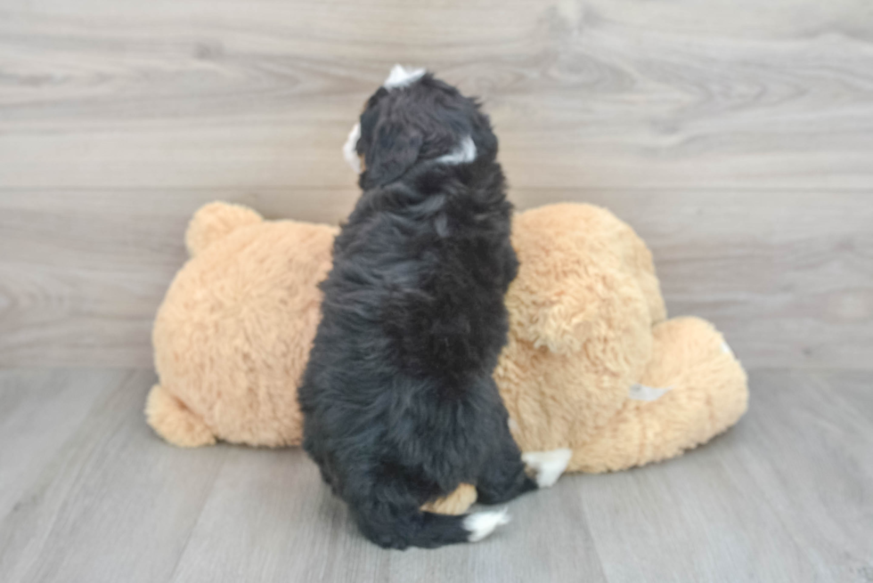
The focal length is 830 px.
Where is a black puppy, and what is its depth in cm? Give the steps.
Position in the image: (420, 326)
Edge pixels: (416, 543), (423, 73)
Apparent size = √((423 − 416)² + (543 − 73)²) = 470 px
Real size ≈ 33.6 cm
Depth = focal length × real size / apparent size = 830 × 33.6 / 470 = 59.3 cm
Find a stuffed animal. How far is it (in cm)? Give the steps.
Position in the image: (542, 372)
Edge pixels: (155, 323), (738, 363)
Apparent size = √((738 − 155)² + (363 − 323)²) = 584 px
Real size ≈ 49.4 cm
Depth = focal length × real size / apparent size = 830 × 49.4 / 584 = 70.2 cm
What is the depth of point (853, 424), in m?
0.77
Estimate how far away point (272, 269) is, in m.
0.70
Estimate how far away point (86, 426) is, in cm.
76.1
